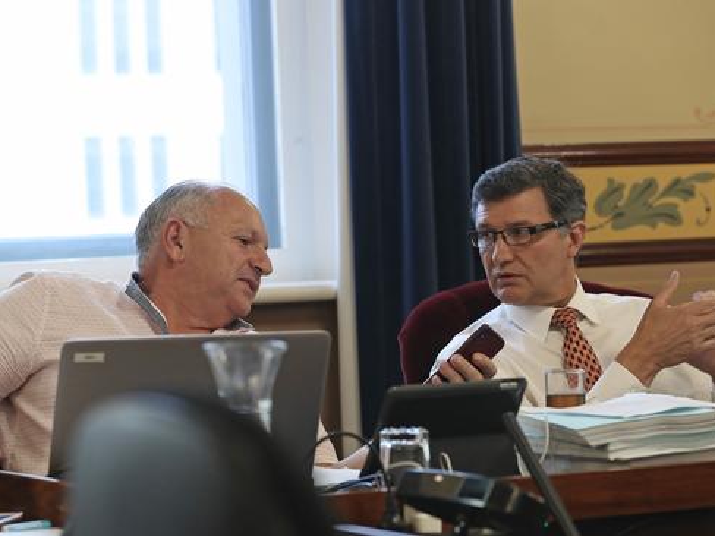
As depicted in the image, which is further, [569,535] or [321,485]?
[321,485]

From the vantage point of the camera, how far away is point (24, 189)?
629 cm

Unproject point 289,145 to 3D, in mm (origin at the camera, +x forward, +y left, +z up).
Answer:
(6552, 180, 324)

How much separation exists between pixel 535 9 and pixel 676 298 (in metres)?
0.89

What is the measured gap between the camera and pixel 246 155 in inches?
260

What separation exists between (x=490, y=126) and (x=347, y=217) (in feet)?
1.55

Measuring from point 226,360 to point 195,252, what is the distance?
8.61ft

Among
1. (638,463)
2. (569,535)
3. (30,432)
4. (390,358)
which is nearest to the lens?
(569,535)

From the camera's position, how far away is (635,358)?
4839mm

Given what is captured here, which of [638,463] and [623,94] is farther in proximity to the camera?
[623,94]

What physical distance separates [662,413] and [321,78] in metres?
2.95

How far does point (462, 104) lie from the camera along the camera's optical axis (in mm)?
6294

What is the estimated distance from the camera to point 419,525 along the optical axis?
2.79 metres

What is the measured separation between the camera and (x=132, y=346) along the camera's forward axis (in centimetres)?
339

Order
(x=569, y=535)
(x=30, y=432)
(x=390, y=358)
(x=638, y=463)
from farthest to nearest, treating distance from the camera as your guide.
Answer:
(x=390, y=358) → (x=30, y=432) → (x=638, y=463) → (x=569, y=535)

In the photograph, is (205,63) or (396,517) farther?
(205,63)

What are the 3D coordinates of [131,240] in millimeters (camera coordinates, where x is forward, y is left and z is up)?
(6439, 590, 71)

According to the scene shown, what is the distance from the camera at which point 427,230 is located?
243 inches

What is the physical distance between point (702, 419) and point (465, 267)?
2670 millimetres

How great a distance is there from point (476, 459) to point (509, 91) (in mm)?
3137

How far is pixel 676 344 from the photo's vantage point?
4812 mm

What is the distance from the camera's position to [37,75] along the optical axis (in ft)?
20.7

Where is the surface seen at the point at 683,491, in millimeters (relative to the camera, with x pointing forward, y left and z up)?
(3421, -450, -309)
